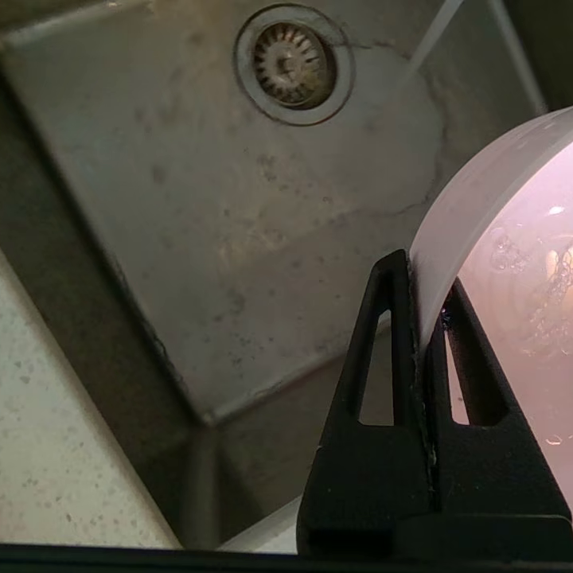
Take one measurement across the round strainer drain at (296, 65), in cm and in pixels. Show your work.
Physical size ≈ 11.4 cm
Opposite edges: (235, 65), (353, 65)
Size in pixels = 353 - 235 = 118 px
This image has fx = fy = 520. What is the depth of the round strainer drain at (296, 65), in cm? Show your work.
Distance from the camera = focal length · physical size / size in pixels = 520 · 11.4 / 118 = 50.2 cm
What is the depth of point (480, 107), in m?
0.527
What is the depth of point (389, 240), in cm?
51.7
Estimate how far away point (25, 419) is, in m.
0.236
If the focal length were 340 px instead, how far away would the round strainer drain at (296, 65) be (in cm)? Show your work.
Distance from the camera = focal length · physical size / size in pixels = 340 · 11.4 / 118 = 32.8 cm
